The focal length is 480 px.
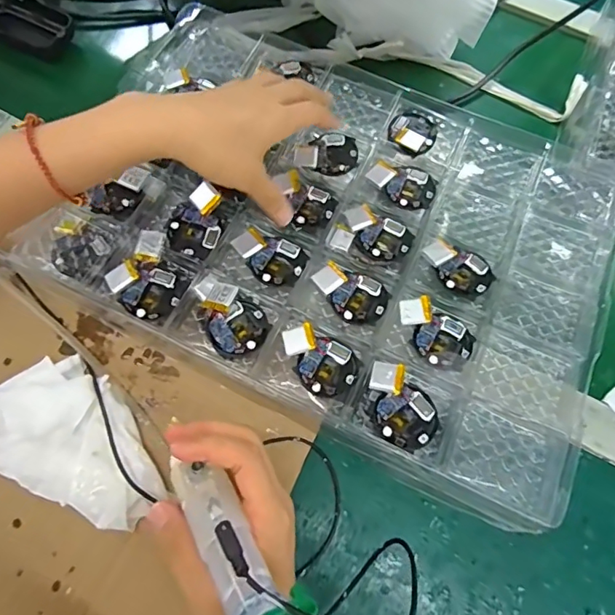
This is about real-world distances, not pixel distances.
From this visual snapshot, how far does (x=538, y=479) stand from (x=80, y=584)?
31.1 cm

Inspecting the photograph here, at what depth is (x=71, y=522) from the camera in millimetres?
343

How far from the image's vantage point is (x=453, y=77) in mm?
508

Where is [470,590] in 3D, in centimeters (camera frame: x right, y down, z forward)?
(11.2, 19.3, 35.2)

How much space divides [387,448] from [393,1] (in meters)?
0.41

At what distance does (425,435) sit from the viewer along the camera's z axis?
0.34 meters

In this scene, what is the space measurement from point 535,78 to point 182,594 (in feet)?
2.04

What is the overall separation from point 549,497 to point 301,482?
0.17 m

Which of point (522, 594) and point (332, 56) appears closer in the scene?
point (522, 594)

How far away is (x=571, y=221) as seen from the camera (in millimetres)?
411

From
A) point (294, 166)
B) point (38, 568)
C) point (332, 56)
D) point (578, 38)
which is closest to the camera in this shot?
point (38, 568)

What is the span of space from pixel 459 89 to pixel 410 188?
180 millimetres

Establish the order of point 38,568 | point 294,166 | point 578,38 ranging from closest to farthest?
point 38,568 < point 294,166 < point 578,38

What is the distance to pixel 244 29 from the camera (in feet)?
1.57

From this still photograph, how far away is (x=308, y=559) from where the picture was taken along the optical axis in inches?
13.71

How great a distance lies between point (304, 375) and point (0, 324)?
259 mm

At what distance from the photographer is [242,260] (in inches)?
14.97

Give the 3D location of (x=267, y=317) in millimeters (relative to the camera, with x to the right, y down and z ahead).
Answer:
(-30, 7, 362)

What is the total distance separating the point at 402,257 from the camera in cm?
38.9

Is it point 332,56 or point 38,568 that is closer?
point 38,568

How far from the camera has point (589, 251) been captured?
15.74 inches

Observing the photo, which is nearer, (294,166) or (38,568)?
(38,568)

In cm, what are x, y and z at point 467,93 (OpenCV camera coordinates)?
(17.0, -22.7, 49.2)
